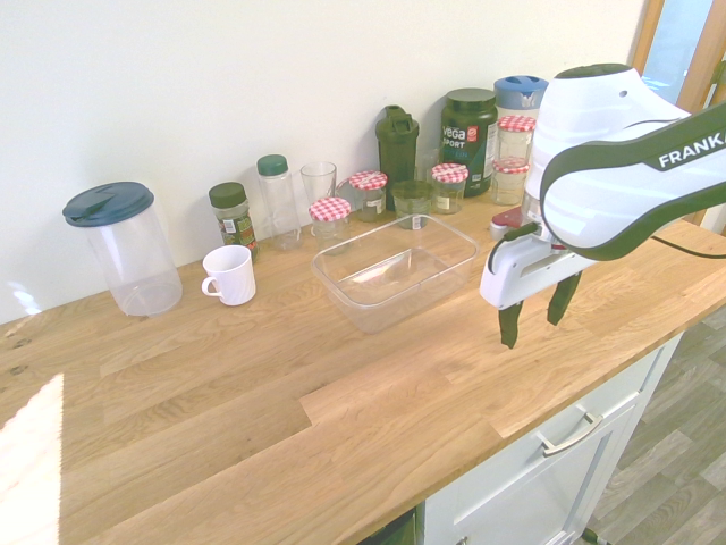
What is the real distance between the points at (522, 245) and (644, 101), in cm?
17.7
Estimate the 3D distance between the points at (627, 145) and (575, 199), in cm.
5.1
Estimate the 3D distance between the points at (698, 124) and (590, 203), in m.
0.08
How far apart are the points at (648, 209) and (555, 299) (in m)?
0.32
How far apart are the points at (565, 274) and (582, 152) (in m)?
0.24
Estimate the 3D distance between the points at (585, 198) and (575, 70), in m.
0.16
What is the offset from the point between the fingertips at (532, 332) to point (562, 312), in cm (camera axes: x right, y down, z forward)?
3.9, -2.8, -0.7
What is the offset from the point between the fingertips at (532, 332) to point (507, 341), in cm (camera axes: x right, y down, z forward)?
-4.2, 0.9, -2.2
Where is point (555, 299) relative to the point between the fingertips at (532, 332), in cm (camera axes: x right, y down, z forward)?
3.0, -4.7, -0.4
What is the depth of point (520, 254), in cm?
49.6
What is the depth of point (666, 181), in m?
0.31
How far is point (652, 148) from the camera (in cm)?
31.2
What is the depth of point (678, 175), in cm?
30.5
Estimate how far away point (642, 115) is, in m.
0.40
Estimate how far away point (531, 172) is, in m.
0.50
